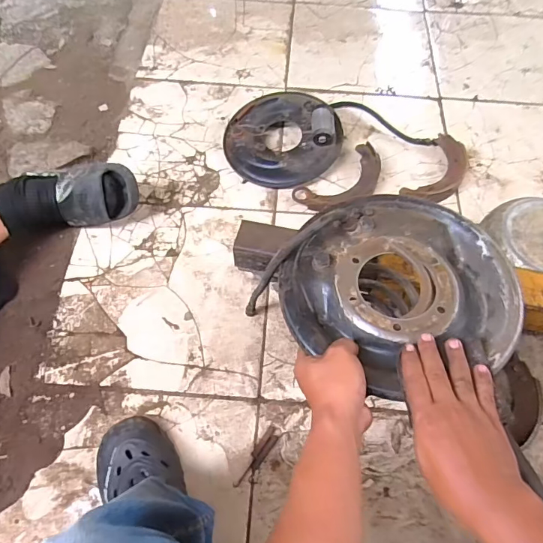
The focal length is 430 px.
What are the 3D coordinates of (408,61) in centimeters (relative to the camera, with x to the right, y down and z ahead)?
(37.6, -57.8, 118.1)

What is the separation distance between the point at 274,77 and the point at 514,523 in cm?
108.7

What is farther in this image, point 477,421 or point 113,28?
point 113,28

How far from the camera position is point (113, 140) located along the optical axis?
1.019 meters

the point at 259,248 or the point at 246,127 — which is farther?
the point at 246,127

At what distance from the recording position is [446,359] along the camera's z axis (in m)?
0.436

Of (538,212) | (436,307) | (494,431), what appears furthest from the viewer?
(538,212)

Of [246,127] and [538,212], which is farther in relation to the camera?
[246,127]

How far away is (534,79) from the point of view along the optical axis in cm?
113.5

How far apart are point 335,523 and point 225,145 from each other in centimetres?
85.6

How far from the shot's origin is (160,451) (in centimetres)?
64.9

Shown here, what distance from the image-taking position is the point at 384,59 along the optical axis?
1.179 meters

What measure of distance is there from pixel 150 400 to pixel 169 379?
0.047 m

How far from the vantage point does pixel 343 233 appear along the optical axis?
1.810ft

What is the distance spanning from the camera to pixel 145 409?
729 millimetres

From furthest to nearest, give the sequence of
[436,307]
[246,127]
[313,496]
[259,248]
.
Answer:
1. [246,127]
2. [259,248]
3. [436,307]
4. [313,496]

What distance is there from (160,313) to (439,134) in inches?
29.85

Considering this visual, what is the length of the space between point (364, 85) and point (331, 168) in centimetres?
30.8

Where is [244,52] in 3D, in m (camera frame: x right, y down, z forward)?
(-0.075, -0.599, 1.177)

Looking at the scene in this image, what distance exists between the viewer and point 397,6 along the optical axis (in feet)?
4.267

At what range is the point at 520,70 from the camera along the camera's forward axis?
1.147m

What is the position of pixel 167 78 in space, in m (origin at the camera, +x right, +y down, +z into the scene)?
(-0.272, -0.505, 1.123)

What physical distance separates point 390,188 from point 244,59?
556 millimetres
